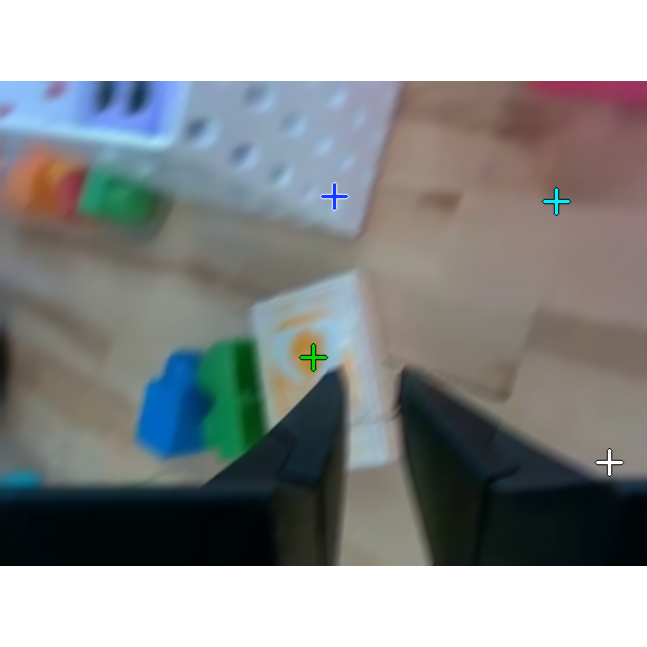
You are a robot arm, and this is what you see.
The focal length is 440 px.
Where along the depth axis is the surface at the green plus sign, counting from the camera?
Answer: 220 mm.
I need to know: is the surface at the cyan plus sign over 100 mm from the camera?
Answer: Yes.
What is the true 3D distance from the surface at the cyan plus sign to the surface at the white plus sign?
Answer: 108 mm.
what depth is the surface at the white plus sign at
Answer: 167 mm.
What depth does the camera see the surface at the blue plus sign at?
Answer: 200 mm.
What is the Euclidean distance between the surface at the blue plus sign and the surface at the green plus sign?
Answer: 78 mm.
